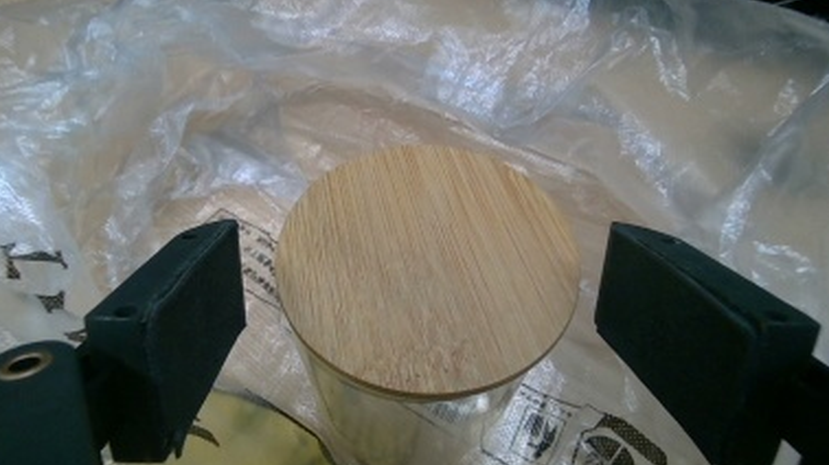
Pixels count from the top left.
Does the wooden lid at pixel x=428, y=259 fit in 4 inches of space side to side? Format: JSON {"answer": true}
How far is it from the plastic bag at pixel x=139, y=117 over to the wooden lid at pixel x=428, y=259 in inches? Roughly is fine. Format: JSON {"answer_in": 6}
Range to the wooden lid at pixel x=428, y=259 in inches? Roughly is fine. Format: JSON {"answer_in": 4}
